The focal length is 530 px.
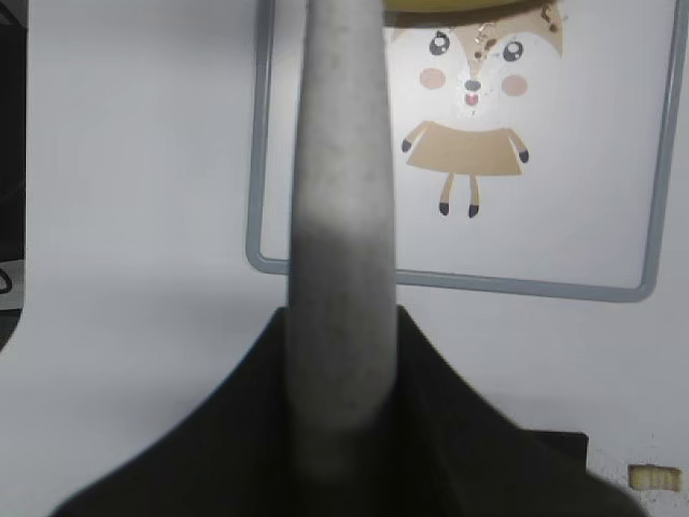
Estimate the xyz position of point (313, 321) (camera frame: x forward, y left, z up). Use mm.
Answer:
(90, 6, -14)

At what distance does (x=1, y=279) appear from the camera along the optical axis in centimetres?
32.5

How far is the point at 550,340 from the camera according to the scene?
11.68 inches

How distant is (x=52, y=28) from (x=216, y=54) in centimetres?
8.6

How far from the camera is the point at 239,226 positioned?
28.9 cm

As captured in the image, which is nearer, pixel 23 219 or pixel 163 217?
pixel 163 217

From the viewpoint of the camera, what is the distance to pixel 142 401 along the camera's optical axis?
29.8cm

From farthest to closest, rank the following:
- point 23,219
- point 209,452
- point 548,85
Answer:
1. point 23,219
2. point 548,85
3. point 209,452

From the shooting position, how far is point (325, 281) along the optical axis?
89 millimetres

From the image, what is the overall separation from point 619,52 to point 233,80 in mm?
202

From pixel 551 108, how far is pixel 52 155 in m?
0.27

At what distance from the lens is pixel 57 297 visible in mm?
292

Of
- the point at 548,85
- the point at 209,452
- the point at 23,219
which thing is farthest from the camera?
the point at 23,219

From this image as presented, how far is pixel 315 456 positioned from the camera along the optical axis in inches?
3.54

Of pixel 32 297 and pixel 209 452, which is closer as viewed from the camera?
pixel 209 452

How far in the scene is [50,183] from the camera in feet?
0.94

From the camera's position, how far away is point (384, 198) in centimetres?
9.3

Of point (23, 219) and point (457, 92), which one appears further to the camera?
point (23, 219)

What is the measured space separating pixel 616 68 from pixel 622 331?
0.14 meters

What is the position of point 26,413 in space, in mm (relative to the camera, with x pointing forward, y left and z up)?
(298, 179, -97)

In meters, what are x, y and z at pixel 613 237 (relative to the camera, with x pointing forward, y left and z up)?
(0.285, -0.143, 0.001)

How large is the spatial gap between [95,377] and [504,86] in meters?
0.27

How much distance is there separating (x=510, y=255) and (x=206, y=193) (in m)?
0.17
